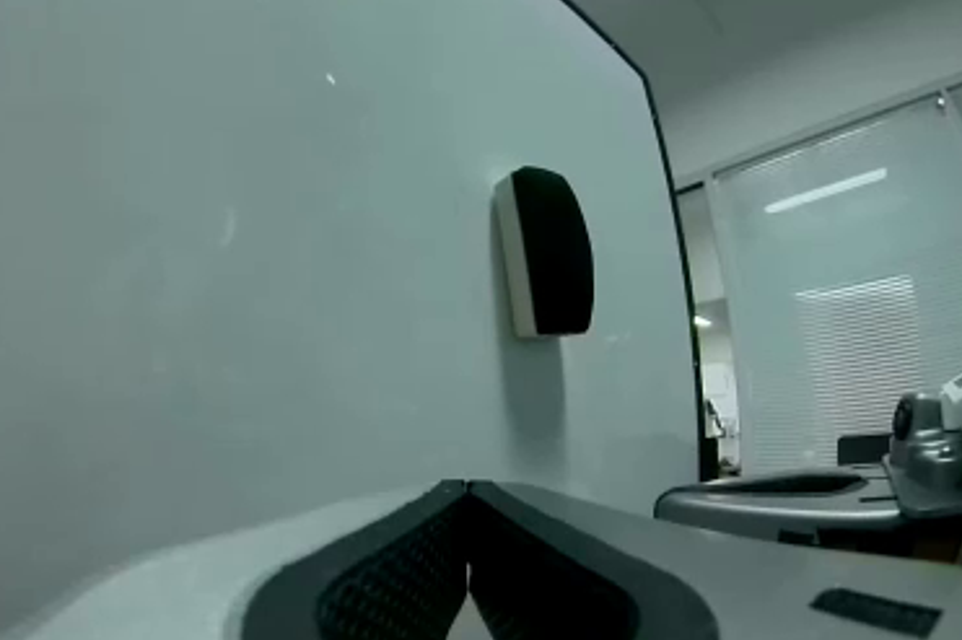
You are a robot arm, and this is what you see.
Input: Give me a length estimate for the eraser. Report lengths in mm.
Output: About 108 millimetres.
